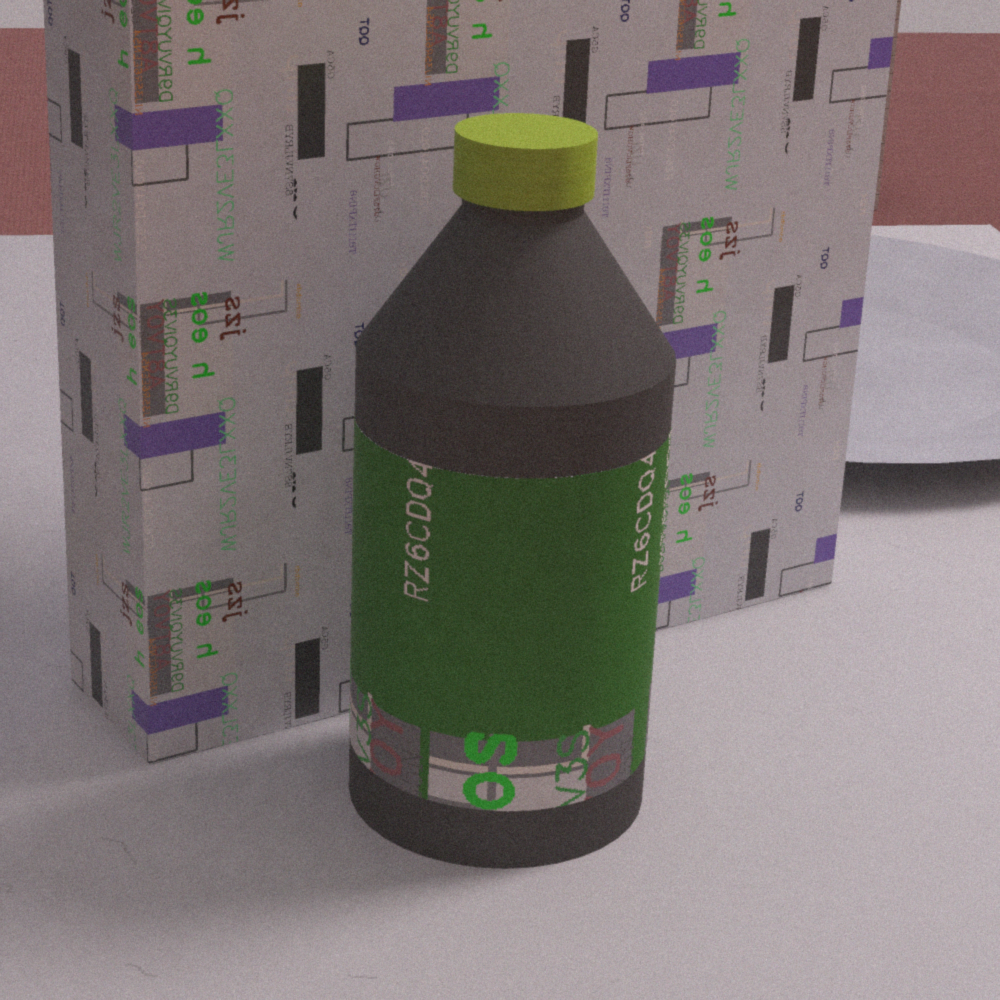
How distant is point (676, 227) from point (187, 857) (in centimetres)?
19.7

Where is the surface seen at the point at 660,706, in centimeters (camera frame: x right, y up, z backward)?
(4.1, -5.3, -56.1)

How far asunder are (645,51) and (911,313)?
346 millimetres

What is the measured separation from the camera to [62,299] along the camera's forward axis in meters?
0.515

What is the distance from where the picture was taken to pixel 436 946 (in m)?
0.461

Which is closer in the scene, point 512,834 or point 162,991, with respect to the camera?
point 162,991

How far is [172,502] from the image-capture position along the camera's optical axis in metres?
0.500

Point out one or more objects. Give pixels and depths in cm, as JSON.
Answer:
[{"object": "bottle", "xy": [508, 519], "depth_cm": 45.5}]

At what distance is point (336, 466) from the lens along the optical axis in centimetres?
52.1

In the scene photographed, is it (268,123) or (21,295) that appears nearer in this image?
(268,123)

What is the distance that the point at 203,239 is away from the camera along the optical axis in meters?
0.480

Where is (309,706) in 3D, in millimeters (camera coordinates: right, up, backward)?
(-47, -51, -543)

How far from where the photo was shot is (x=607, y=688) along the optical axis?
1.577ft

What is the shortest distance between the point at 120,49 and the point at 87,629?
0.153 m

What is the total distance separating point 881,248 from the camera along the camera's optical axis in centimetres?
88.8

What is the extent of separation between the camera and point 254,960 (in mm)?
454

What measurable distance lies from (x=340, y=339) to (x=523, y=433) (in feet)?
0.255

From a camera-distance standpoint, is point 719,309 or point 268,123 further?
point 719,309
